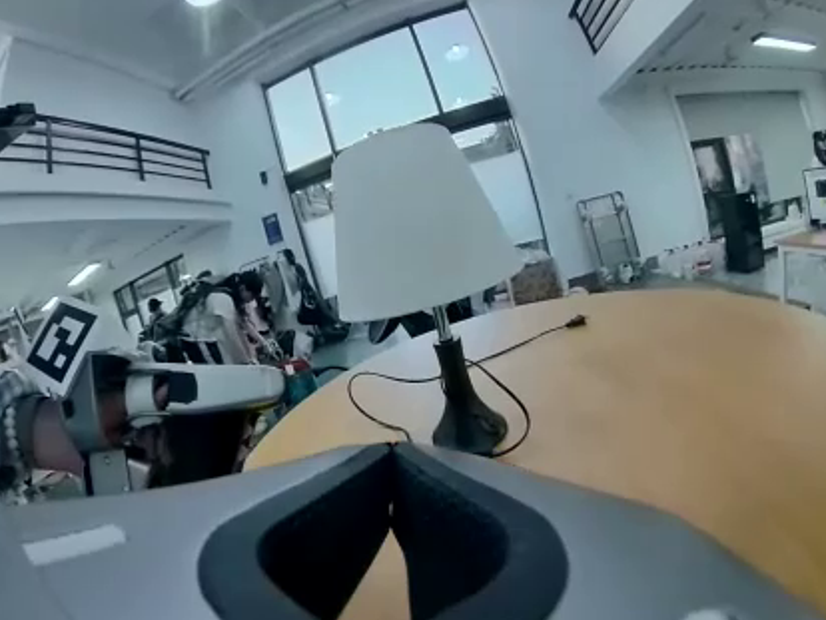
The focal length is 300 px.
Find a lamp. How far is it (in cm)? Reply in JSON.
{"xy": [433, 224], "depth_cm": 25.4}
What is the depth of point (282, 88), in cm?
392.0
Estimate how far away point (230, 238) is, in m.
4.27
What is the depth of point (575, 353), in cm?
45.0
